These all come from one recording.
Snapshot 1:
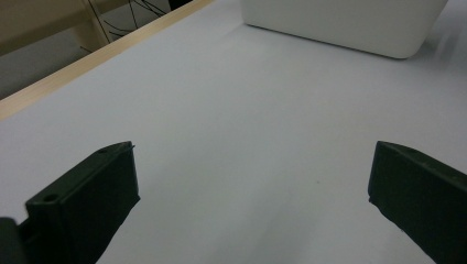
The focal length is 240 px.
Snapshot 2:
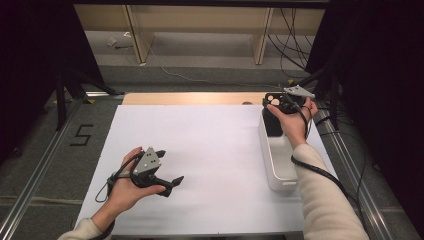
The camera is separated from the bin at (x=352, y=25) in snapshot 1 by 30.8 centimeters.
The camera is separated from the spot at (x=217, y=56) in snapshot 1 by 35.7 centimeters.
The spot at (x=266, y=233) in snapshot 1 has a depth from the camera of 17.6 centimeters.
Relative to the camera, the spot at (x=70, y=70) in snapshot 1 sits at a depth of 40.7 centimeters.
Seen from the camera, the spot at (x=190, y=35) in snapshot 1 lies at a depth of 41.3 centimeters.
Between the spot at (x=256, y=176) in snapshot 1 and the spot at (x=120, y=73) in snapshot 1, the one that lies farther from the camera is the spot at (x=120, y=73) in snapshot 1.
